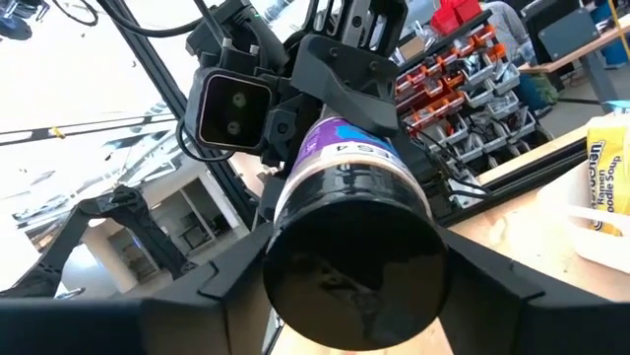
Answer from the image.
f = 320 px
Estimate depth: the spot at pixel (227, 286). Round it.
6 cm
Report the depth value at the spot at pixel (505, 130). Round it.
204 cm
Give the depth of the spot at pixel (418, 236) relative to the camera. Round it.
7 cm
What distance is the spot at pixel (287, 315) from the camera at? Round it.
8 cm
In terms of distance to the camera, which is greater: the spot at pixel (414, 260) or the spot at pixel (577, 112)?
The spot at pixel (577, 112)
